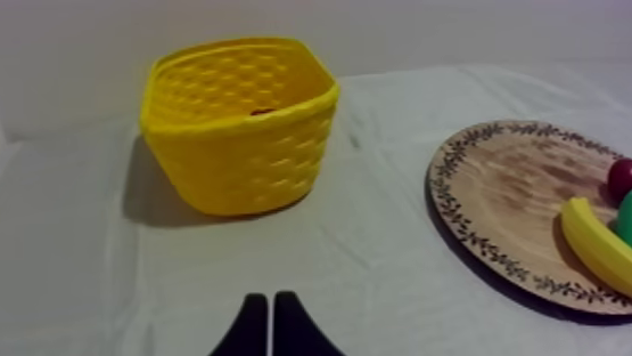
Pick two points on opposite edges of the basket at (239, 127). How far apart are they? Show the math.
True size ≈ 17.6 cm
Opposite edges: (140, 127), (330, 127)
Size in pixels = 330 - 140 = 190 px
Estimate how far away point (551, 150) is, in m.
0.469
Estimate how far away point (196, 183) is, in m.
0.416
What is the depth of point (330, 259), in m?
0.388
